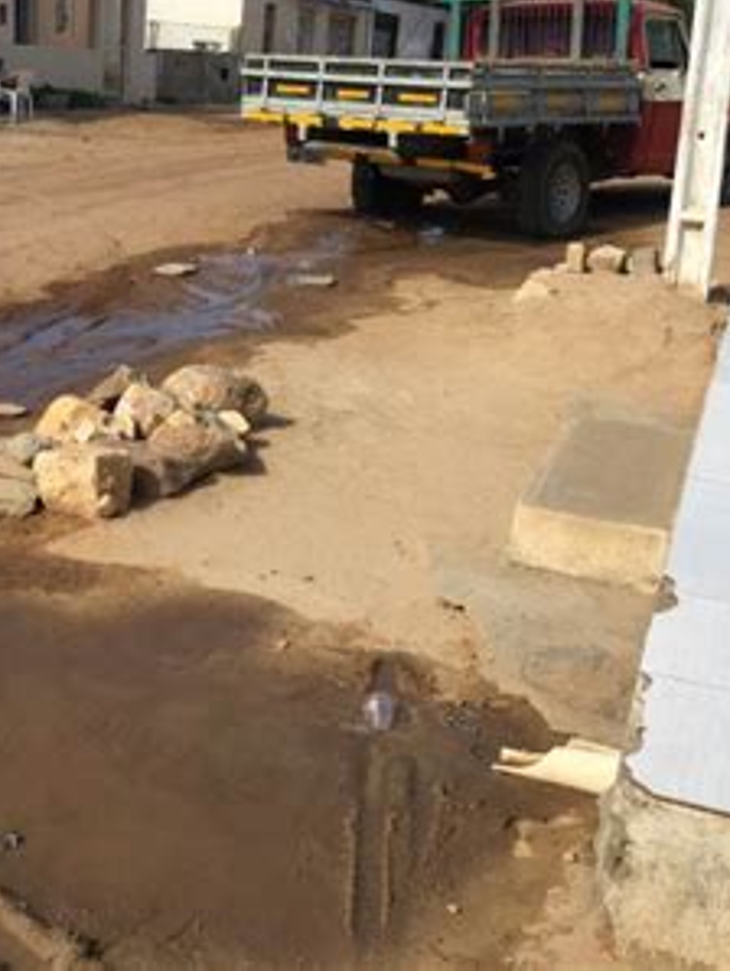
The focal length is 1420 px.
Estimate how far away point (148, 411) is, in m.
6.324
